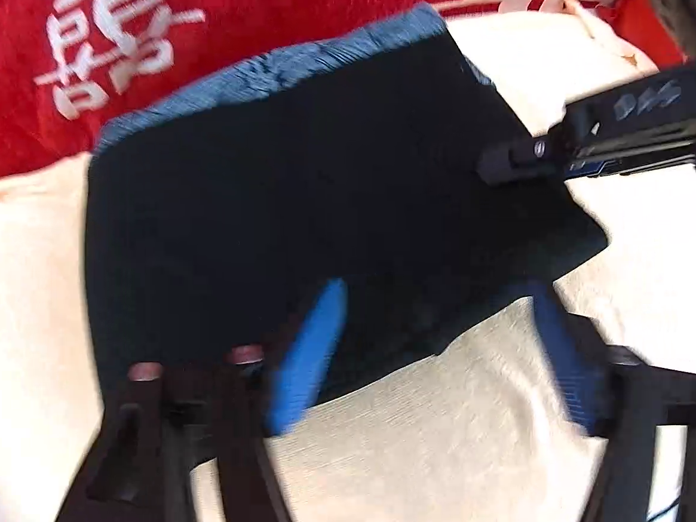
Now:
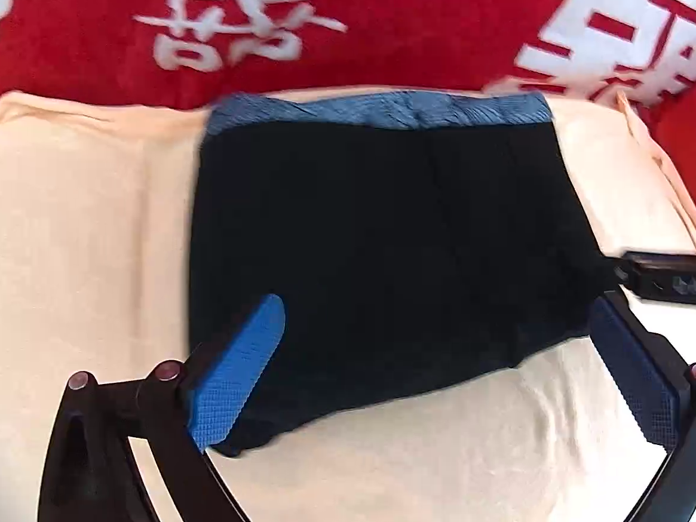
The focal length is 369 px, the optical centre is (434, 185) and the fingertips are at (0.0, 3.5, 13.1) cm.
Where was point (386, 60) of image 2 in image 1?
[262, 32]
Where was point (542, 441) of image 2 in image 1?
[528, 430]
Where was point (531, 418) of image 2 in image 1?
[506, 405]
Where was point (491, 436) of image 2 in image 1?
[457, 435]
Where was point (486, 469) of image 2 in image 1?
[459, 478]
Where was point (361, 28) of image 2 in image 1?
[225, 10]
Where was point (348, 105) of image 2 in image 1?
[199, 91]
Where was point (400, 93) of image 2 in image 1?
[257, 59]
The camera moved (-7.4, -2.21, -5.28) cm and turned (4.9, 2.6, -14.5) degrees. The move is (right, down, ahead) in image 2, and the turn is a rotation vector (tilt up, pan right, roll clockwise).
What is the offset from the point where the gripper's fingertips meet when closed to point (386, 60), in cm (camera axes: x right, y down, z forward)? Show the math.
Same point in image 1: (262, 32)
Lens distortion: too large to triangulate
Depth by eye ≈ 31.8 cm
Right of the camera ≈ -4.4 cm
Down from the camera ≈ -11.4 cm
Offset = (right, down, depth) - fingertips = (-4.4, -11.4, 31.8) - (0.0, 3.5, 13.1) = (-4.4, -14.9, 18.7) cm
Would closing now pinch that exact spot? no
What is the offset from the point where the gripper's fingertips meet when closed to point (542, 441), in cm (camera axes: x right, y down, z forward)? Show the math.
Same point in image 1: (528, 430)
Lens distortion: too large to triangulate
Depth by eye ≈ 22.6 cm
Right of the camera ≈ 8.3 cm
Down from the camera ≈ 19.7 cm
Offset = (right, down, depth) - fingertips = (8.3, 19.7, 22.6) - (0.0, 3.5, 13.1) = (8.3, 16.2, 9.5) cm
Would closing now pinch that exact spot? no
